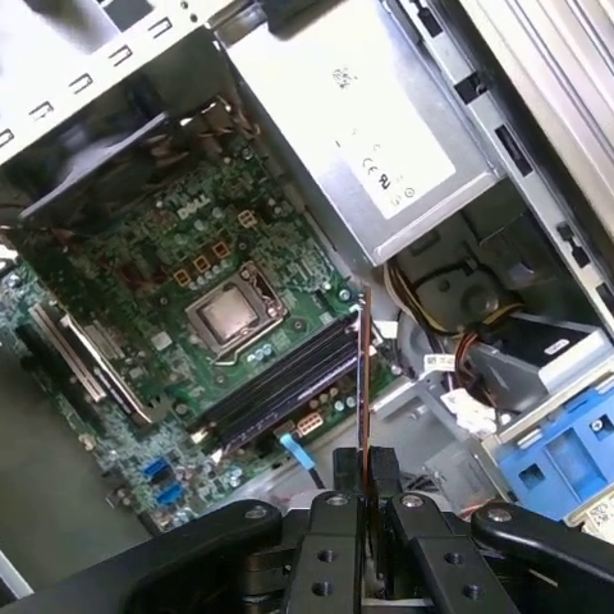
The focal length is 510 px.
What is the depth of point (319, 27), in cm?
24.4
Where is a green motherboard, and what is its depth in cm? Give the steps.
Position in the image: (212, 282)
Endpoints: (55, 406), (313, 235)
Apparent size = sqrt((313 - 55)^2 + (406 - 235)^2) = 310 px
True size: about 24.4 cm
Distance = focal length * true size / apparent size = 510 * 24.4 / 310 = 40.1 cm
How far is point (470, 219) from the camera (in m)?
0.40
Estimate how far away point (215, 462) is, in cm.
38.1
